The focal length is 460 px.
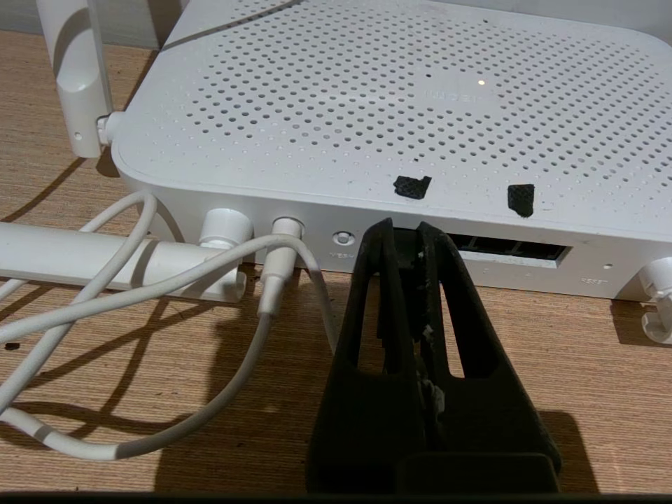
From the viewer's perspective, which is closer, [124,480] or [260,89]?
[124,480]

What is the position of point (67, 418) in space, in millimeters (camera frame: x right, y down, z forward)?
(-69, 43, 120)

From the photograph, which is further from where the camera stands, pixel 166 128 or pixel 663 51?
pixel 663 51

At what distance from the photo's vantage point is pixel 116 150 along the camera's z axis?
0.422ft

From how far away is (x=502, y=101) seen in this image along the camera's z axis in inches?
5.77

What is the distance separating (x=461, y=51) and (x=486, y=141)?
4.7 centimetres

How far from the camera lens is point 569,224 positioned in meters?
0.121

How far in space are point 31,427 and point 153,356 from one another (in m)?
0.035

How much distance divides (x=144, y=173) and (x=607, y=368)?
14.6 cm

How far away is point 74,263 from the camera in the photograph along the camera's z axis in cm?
11.7

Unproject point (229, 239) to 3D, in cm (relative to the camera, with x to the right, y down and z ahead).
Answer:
(-2.9, -0.3, 12.4)

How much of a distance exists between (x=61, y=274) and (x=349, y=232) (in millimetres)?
75

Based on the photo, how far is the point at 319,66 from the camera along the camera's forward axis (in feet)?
0.498

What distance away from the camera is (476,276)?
0.143 meters

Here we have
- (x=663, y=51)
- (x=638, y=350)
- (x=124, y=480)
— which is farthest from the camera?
(x=663, y=51)

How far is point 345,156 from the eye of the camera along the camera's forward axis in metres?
0.129

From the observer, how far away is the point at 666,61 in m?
0.166

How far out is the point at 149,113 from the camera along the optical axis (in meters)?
0.137

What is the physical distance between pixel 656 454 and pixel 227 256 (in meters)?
0.129

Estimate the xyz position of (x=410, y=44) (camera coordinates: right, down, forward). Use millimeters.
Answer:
(27, -75, 162)

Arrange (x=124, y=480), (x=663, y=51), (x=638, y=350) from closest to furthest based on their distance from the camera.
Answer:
1. (x=124, y=480)
2. (x=638, y=350)
3. (x=663, y=51)
